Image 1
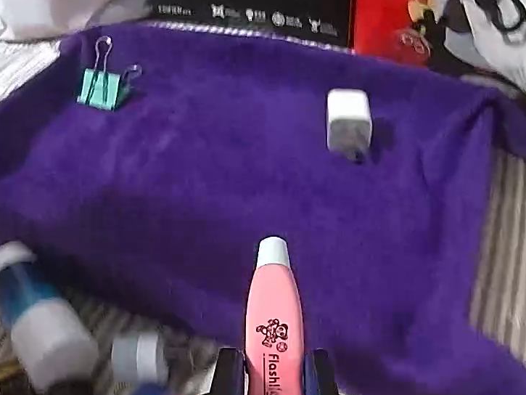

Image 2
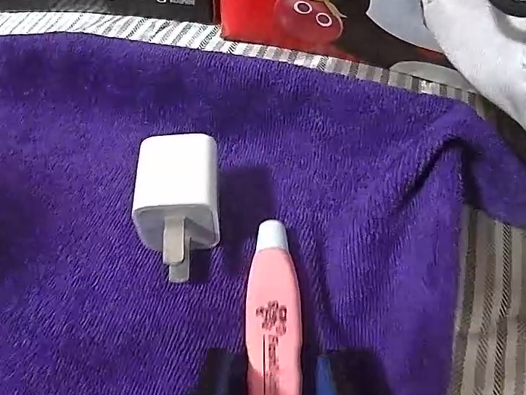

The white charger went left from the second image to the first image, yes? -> no
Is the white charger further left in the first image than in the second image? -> no
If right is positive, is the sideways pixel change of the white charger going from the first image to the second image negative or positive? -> negative
